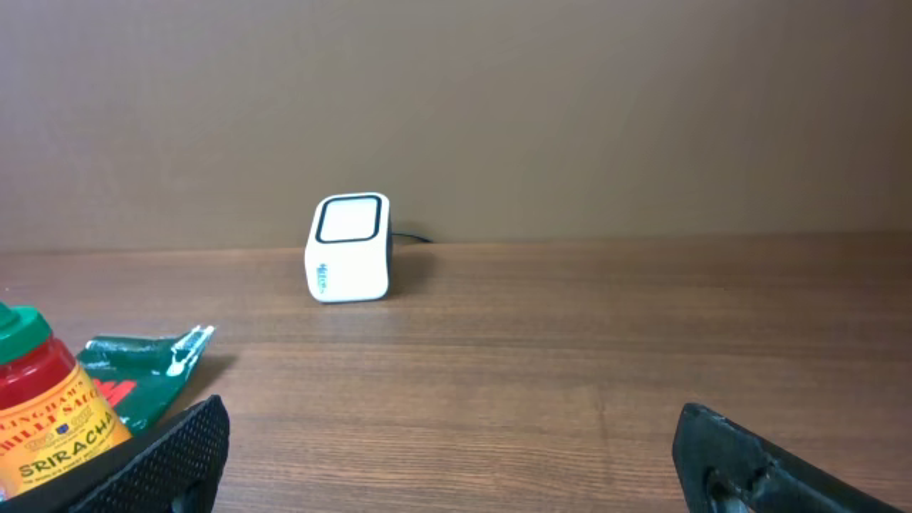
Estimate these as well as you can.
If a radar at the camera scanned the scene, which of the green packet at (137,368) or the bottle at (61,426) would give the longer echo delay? The green packet
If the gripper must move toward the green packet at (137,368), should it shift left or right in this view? Left
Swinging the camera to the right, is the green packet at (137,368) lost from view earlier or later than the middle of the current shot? Earlier
